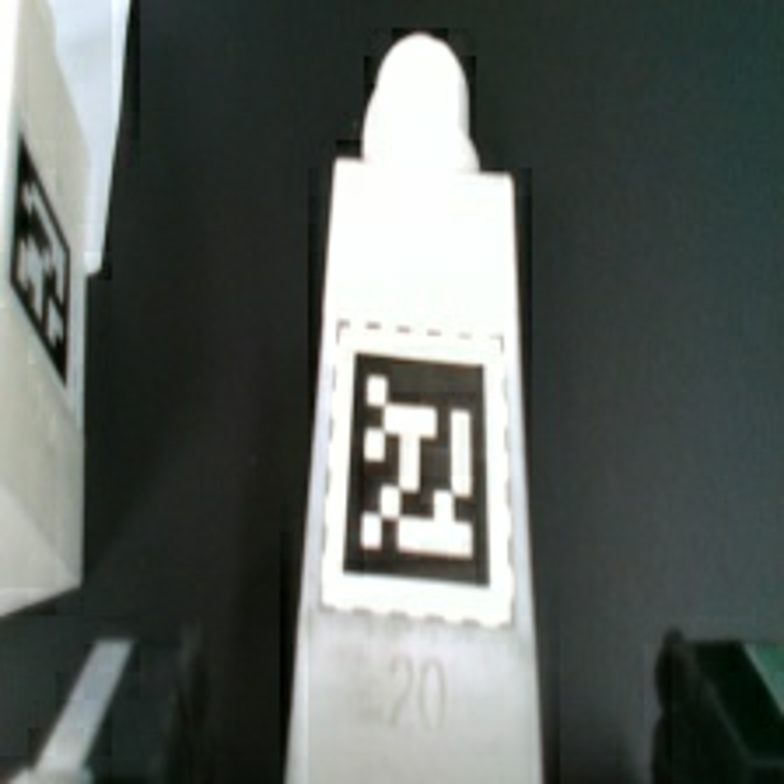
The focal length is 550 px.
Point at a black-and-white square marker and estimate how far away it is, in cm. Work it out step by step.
Pixel: (418, 509)
Opposite edges: (332, 469), (506, 478)
Apparent span = sqrt((506 - 332)^2 + (478 - 469)^2) = 174 px
Physical span: about 2.4 cm
Depth = focal length * physical span / apparent span = 550 * 2.4 / 174 = 7.6 cm
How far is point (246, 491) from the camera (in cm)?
10.7
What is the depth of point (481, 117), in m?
0.140
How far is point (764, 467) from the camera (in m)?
0.113
